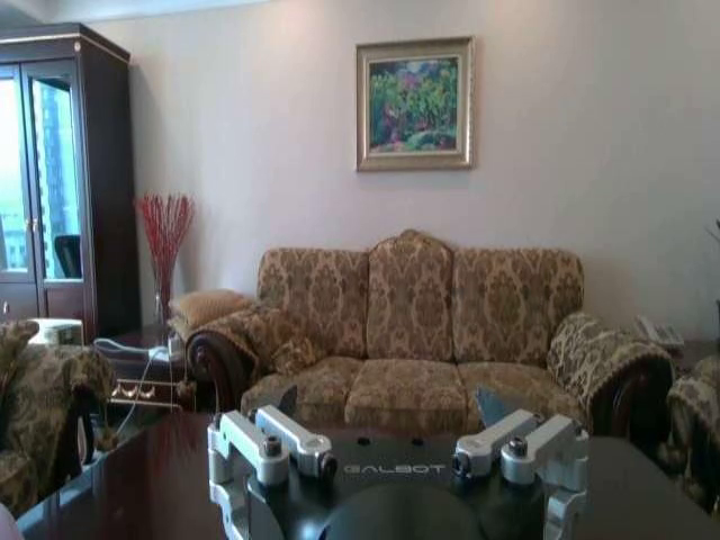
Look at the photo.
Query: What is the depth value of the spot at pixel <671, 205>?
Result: approximately 8 feet
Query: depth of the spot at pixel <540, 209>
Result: approximately 8 feet
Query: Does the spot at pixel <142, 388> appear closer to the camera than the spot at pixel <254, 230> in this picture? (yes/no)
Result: yes
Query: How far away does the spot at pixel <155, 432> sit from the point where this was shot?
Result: approximately 4 feet
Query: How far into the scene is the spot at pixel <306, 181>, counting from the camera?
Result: approximately 9 feet
